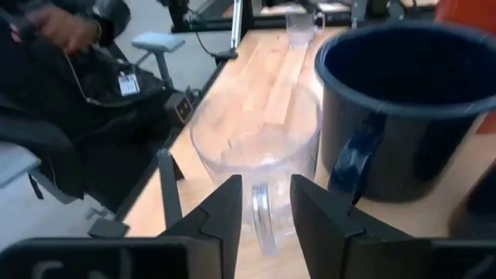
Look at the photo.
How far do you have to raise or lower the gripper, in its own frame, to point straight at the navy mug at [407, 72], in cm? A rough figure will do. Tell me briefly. You'd move 4 centimetres up.
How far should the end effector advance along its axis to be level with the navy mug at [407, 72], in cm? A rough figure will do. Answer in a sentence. The approach-axis offset between the TCP and the navy mug at [407, 72] is 9 centimetres.
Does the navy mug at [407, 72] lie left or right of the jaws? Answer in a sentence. Relative to my fingers, the navy mug at [407, 72] is on my right.
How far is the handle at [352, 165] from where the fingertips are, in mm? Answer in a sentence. From the fingertips, the distance to the handle at [352, 165] comes to 46 millimetres.
